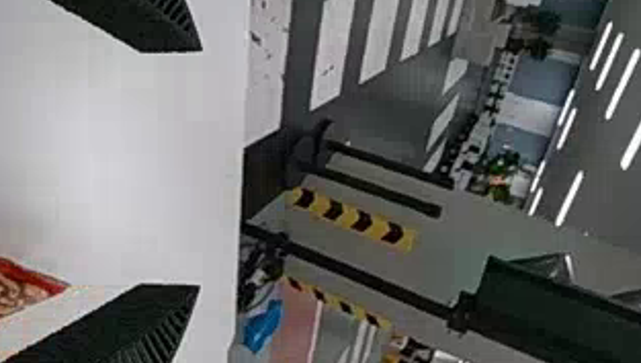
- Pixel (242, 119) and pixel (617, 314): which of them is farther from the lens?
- pixel (617, 314)
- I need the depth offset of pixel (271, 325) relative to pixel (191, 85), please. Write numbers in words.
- two hundred forty-six centimetres
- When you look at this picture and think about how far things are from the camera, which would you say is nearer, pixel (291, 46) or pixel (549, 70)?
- pixel (291, 46)
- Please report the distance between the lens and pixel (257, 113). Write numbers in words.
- two hundred nine centimetres
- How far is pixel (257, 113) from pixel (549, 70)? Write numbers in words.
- one thousand three hundred sixty-one centimetres
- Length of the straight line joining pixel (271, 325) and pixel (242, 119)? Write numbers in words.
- two hundred fifty-seven centimetres
